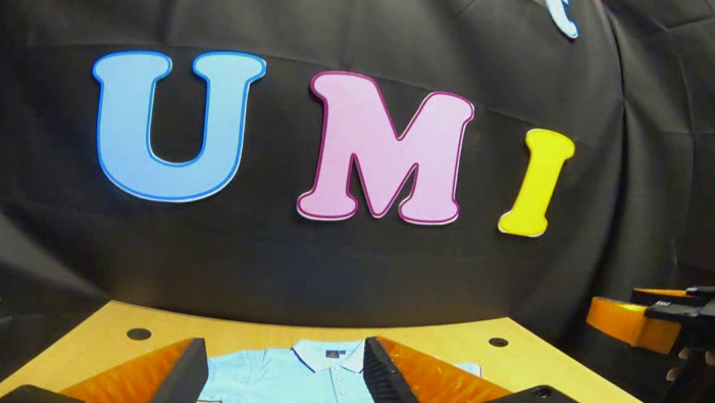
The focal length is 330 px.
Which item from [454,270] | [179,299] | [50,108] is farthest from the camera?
[454,270]

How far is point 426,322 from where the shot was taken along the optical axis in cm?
75.7

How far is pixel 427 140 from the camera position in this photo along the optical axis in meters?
0.619

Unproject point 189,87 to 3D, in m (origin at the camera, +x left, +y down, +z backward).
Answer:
(0.283, -0.227, -0.485)

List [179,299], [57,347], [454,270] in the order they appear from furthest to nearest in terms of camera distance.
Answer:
[454,270] > [179,299] > [57,347]

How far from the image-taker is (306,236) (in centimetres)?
61.4

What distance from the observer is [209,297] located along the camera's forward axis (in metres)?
0.630

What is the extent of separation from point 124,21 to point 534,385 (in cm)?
112.6

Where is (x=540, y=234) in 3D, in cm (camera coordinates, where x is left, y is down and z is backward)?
(-47.2, 9.3, -74.6)

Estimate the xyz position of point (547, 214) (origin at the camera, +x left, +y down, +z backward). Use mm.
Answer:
(-487, 39, -736)

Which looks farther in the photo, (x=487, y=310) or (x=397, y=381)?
(x=487, y=310)

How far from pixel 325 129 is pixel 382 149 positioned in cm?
11.3

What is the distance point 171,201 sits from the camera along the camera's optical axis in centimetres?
52.5

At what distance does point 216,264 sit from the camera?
1.964 feet

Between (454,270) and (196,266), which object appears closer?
(196,266)

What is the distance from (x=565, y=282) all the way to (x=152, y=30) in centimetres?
122.1

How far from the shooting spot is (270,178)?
1.850 feet

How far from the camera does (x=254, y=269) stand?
2.032 ft

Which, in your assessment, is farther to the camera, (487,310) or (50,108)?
(487,310)

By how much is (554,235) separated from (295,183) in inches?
26.76

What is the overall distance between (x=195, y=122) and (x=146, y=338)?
1.601 ft

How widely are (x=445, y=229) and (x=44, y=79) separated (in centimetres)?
91.0

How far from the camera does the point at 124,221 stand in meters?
0.517
